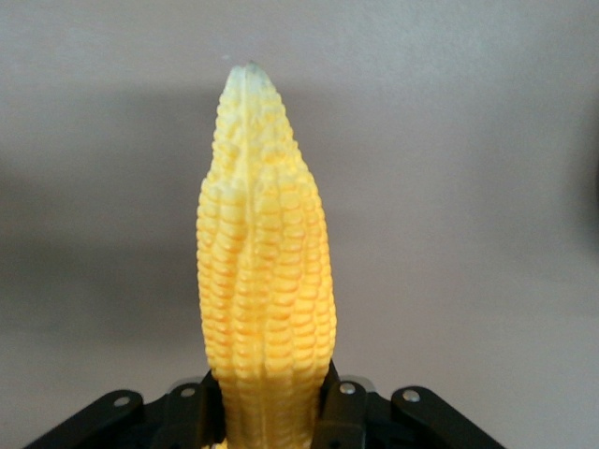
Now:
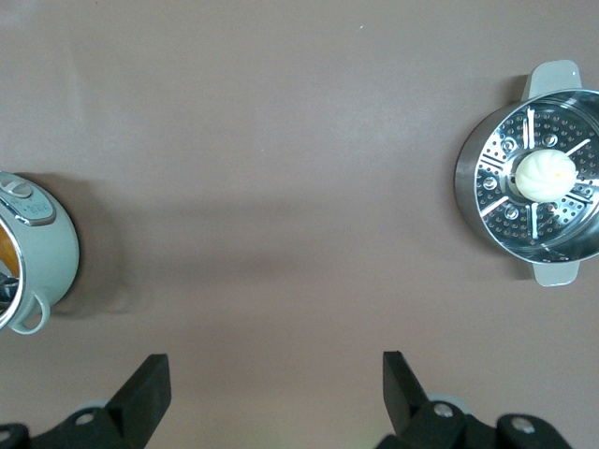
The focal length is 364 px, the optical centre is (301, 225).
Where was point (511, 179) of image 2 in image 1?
out of view
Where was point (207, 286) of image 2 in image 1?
[129, 300]
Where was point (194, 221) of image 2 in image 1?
[94, 191]
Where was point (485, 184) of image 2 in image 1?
out of view
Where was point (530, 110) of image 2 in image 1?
out of view
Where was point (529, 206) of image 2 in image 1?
out of view
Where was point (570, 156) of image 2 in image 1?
out of view
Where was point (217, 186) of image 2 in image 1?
[131, 127]
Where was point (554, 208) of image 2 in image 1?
out of view
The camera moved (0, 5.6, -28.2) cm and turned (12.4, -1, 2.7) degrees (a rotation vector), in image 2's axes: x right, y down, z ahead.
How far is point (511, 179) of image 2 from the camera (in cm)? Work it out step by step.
Same point in image 1: out of view, so can't triangulate
Estimated depth ≈ 55.7 cm
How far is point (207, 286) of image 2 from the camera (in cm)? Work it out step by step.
Same point in image 1: (129, 300)
Lens distortion: small
With the camera's turn undone = (129, 300) rotated by (-12.4, 1, -2.7) degrees = (130, 395)
Parallax in y = 395 − 286 = 109 px
Pixels from centre = 395 − 225 = 170 px
Depth = (focal length × move down − pixels from centre × move ahead) ÷ parallax = (364 × 5.6 − 170 × (-28.2)) ÷ 109 = (2038.4 − (-4794)) ÷ 109 = 6832.4 ÷ 109 = 62.7 cm
